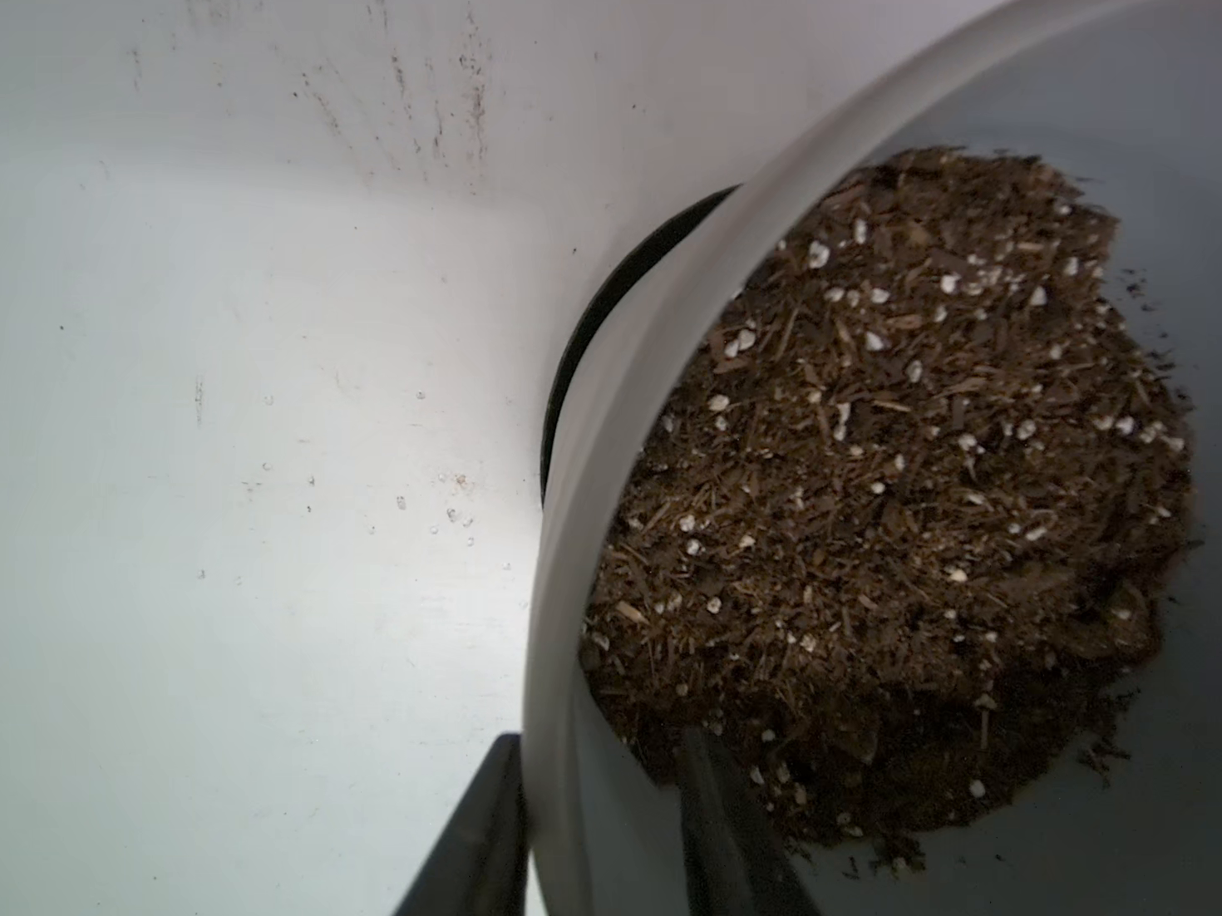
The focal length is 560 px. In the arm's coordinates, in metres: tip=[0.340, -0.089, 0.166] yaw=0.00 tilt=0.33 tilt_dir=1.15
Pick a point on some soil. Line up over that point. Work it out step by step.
Soil: pixel (895, 548)
Where the gripper would land: (562, 501)
Offset right in the image ≈ 0.091 m
Offset up in the image ≈ 0.010 m (measured in the arm's xy plane; from this camera angle, the point appears below the landing spot)
Image right, in the arm's axes = (cos(yaw), sin(yaw)) = (cos(0.00), sin(0.00)) = (1.000, 0.000)
Image up, in the arm's axes = (-sin(yaw), cos(yaw)) = (0.000, 1.000)
Move = offset right × image right + offset up × image up = 0.091 × (1.000, 0.000) + 0.010 × (0.000, 1.000) = (0.091, 0.010) m
Goal = tip + move = (0.340, -0.089) + (0.091, 0.010) = (0.431, -0.079) m
Distance to move = √(0.091² + 0.010²) = 0.092 m
Lined up before moving (within 0.02 m)? 0.092 ≥ 0.02, so no
